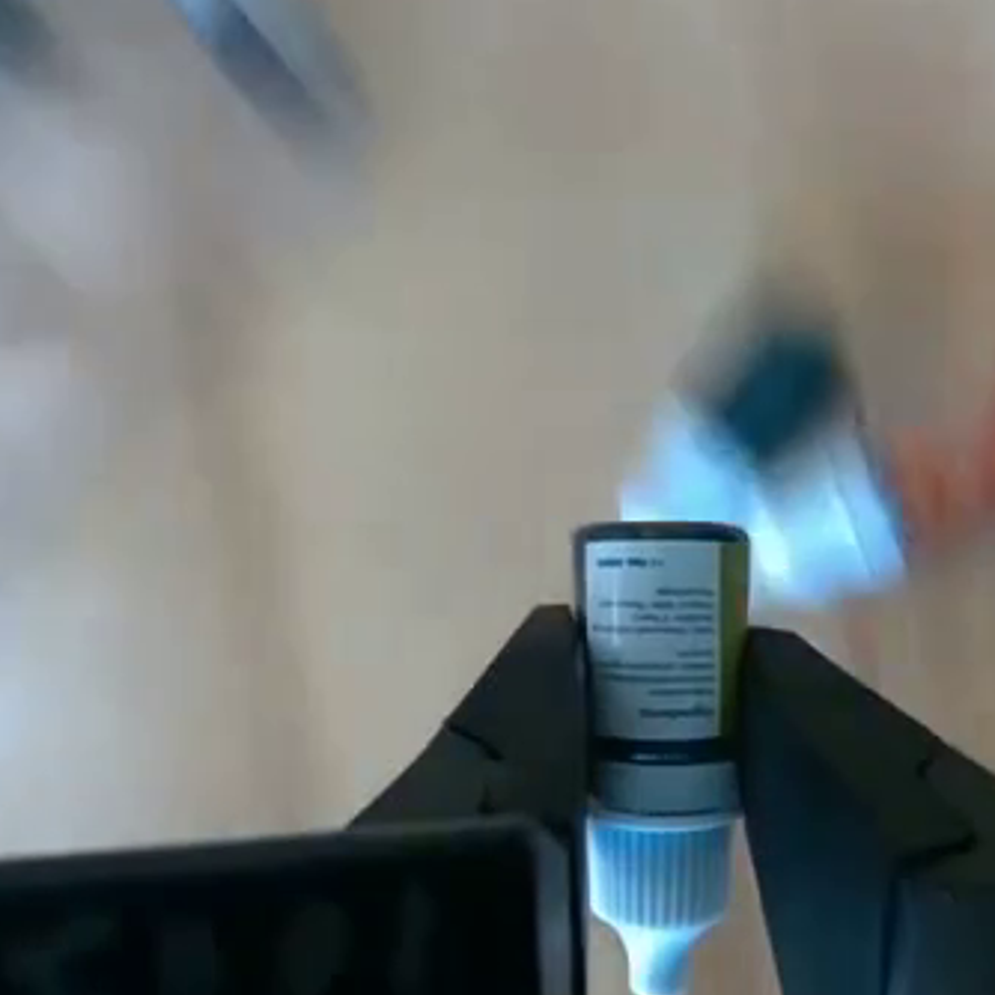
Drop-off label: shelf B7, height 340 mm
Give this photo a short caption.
Gripper holding a small upside-down bottle
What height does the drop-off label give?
The label gives a height of 340 mm.
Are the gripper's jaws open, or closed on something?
Closed on something
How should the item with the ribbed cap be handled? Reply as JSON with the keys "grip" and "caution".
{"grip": "hold it firmly but gently around the sides", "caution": "avoid squeezing hard or knocking the cap's narrow tip"}
What's the horizontal offset of the bottle at (662, 665) from the tool tip in this view? Use m.
left 0.004 m
